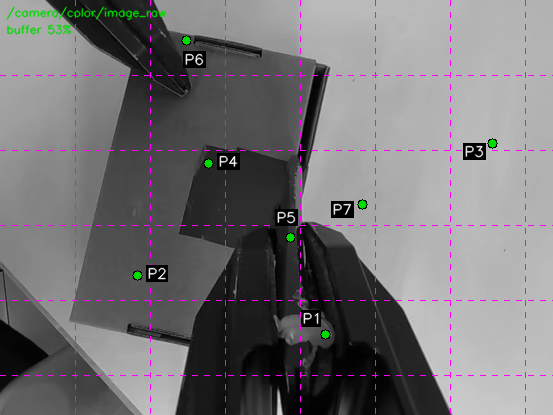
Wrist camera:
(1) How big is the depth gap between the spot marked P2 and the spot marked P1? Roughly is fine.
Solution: Around 0.08 metres, I think.
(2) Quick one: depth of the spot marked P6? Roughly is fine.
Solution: Depth: 0.14 metres.
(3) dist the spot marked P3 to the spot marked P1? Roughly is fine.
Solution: Approximately 0.21 metres.
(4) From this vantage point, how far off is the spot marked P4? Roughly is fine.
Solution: 0.14 metres from the camera.
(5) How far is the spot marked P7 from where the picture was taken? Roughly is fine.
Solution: 0.21 metres.
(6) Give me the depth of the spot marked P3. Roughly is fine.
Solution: Approximately 0.21 metres.
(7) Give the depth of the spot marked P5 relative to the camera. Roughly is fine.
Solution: The spot marked P5 sits about 0.08 metres away.
